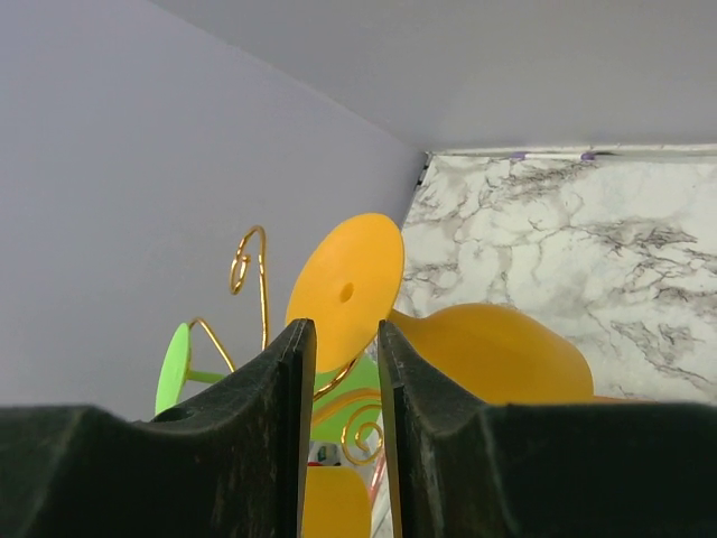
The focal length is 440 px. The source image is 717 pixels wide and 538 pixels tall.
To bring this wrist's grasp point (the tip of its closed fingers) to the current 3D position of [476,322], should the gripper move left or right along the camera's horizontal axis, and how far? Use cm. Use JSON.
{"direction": "right", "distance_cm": 6.4}

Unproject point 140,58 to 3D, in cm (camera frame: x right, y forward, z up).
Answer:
(-29.5, 57.8, 28.4)

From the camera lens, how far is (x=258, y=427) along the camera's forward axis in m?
0.071

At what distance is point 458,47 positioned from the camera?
414mm

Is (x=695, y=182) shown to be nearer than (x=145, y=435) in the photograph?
No

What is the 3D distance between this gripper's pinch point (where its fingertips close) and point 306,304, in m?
0.065

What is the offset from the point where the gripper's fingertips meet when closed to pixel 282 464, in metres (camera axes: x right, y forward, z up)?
(-0.011, -0.058, -0.020)

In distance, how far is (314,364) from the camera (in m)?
0.140

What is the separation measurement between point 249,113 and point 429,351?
1.843 ft

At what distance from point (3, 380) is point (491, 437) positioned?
0.754 m

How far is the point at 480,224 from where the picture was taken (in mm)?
607

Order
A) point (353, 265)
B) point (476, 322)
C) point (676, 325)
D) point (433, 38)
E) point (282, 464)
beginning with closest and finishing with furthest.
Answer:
point (282, 464)
point (353, 265)
point (476, 322)
point (676, 325)
point (433, 38)

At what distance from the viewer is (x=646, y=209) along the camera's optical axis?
0.425 m

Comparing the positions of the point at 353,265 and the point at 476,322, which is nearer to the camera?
the point at 353,265

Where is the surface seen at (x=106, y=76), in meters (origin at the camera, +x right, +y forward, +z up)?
(-0.332, 0.566, 0.255)

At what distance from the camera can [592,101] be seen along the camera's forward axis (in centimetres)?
42.0

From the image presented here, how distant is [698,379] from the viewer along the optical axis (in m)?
0.349

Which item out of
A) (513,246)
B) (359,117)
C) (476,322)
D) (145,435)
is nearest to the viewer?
(145,435)

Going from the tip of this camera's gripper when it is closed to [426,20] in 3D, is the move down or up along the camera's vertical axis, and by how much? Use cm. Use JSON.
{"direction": "up", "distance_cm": 24.4}

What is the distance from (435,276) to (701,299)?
13.32 inches

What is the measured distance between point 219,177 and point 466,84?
37.8 centimetres

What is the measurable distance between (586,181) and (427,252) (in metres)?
0.256

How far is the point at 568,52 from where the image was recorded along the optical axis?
0.356m

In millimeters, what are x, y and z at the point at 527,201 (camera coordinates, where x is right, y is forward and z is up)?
(208, 552, 90)

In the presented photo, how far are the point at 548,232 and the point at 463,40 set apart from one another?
0.776 feet

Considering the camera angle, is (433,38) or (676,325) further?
(433,38)

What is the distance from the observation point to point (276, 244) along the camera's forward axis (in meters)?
0.719
